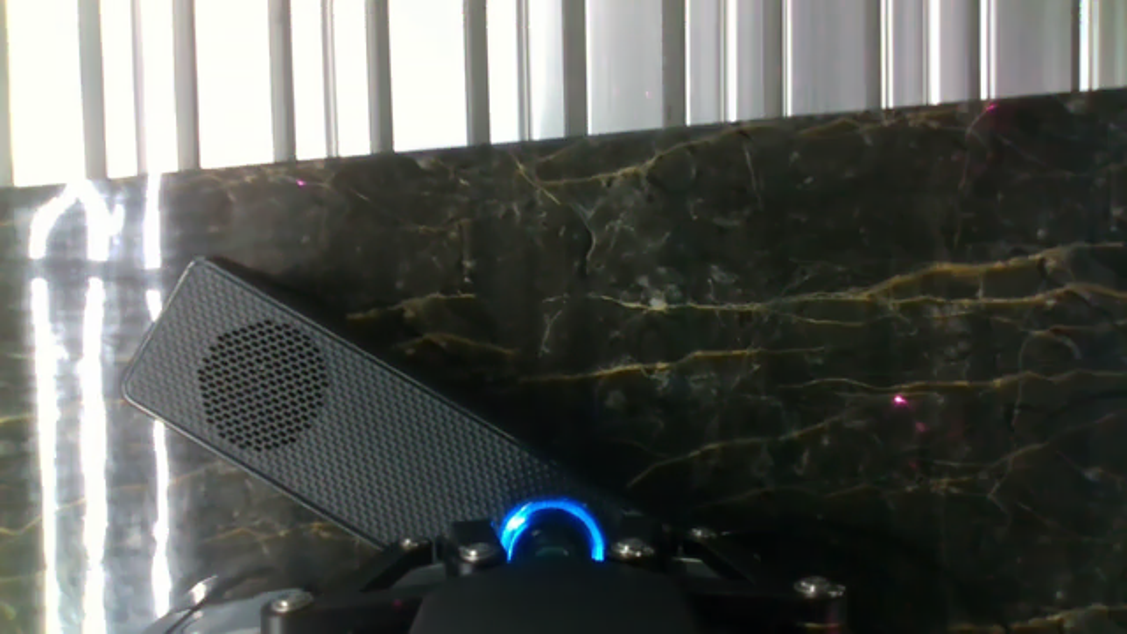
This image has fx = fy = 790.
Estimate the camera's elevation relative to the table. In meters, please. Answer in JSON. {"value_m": 0.321}
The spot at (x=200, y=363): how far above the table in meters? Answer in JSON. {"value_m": 0.059}
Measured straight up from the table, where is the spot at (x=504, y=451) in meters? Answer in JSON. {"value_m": 0.056}
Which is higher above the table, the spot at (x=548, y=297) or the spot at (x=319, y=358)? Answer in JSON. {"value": "spot at (x=319, y=358)"}
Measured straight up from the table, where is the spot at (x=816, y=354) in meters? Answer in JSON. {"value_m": 0.000}
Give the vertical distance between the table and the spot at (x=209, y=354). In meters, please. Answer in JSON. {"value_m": 0.059}
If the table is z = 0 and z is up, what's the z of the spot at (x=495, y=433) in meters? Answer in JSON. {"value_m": 0.057}
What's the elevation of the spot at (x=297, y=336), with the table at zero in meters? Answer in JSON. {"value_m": 0.059}
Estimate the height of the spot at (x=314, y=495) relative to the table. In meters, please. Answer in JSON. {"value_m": 0.060}
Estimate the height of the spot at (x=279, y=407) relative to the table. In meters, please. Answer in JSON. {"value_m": 0.059}
